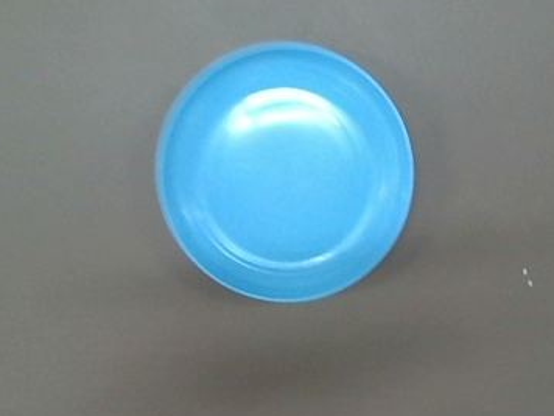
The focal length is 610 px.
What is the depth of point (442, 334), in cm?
52.8
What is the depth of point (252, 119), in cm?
47.2
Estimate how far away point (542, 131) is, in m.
0.485
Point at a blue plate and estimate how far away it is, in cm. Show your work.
Position in the image: (284, 169)
Edges: (284, 42), (284, 301)
Apparent span = 301 - 42 = 259 px
Physical span: about 19.8 cm
Depth = focal length * physical span / apparent span = 610 * 19.8 / 259 = 46.6 cm
